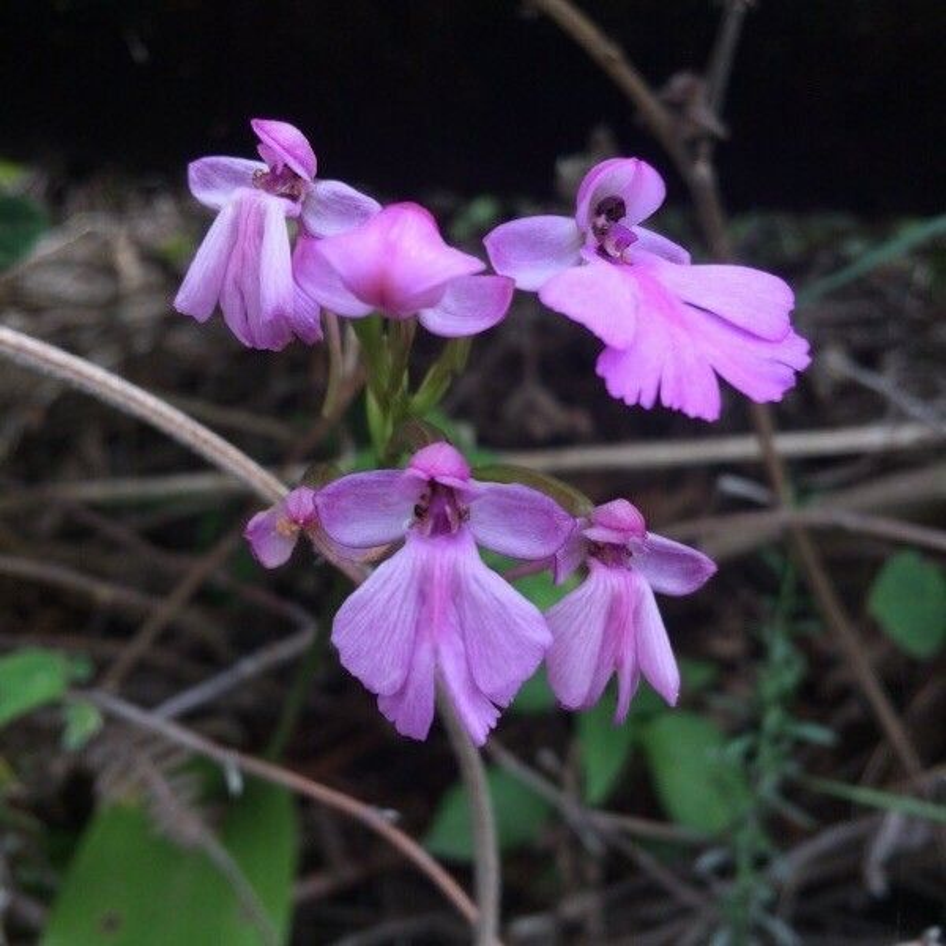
(1) How long is the pink orchid flower at pixel (653, 297) in reality? Answer in metres. Number only.
Solution: 0.033
(2) Need depth of the pink orchid flower at pixel (653, 297) from the camera. Answer in metres. Number only.
Solution: 0.200
(3) Does the orchid flower cluster surpass 0.06 m in width? Reply YES or NO.
Solution: YES
(4) Say which is more distant from the camera: the orchid flower cluster or the brown stick at pixel (292, 785).
Solution: brown stick
(5) Planning a pinch grasp on the green leaf at pixel (508, 814): how wide is it? Answer in metres. Number only.
Solution: 0.014
(6) How wide do my fingers need to spread to hold the brown stick at pixel (292, 785)? Answer in metres. Number only.
Solution: 0.002
